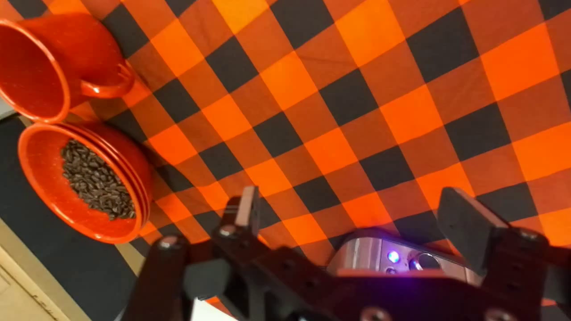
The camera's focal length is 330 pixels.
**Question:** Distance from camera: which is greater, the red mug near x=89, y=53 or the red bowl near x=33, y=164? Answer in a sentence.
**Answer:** Between the red mug near x=89, y=53 and the red bowl near x=33, y=164, the more distant from the lens is the red bowl.

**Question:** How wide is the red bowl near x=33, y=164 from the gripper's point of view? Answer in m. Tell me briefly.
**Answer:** The red bowl near x=33, y=164 has a width of 0.159 m.

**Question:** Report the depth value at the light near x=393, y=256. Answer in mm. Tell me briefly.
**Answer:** The light near x=393, y=256 is at a depth of 316 mm.

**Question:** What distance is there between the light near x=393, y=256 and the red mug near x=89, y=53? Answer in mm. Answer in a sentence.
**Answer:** The segment joining the light near x=393, y=256 and the red mug near x=89, y=53 has a length of 341 mm.

